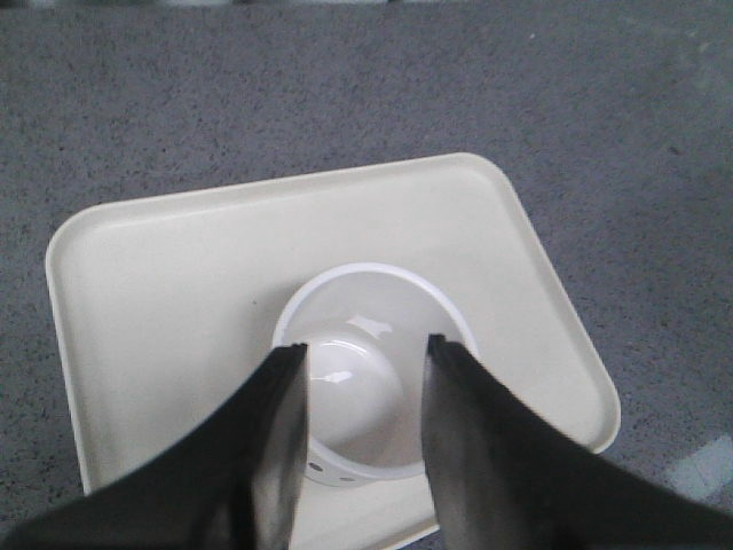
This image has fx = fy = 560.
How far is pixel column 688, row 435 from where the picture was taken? ~37.9 cm
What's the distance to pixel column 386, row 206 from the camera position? ~38.1 cm
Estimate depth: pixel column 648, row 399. ~38.2 cm
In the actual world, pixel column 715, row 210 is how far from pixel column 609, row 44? ~19.6 cm
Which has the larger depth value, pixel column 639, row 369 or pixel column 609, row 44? Pixel column 609, row 44
